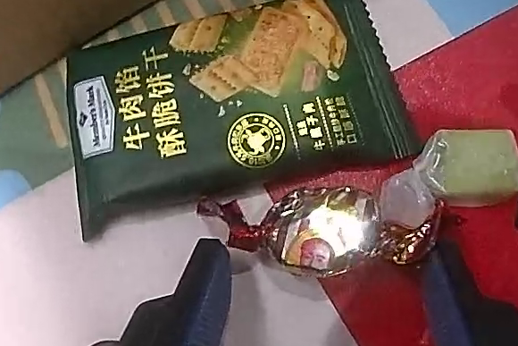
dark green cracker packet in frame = yes
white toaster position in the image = white toaster not found
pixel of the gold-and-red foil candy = (328,231)
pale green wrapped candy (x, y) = (472,166)
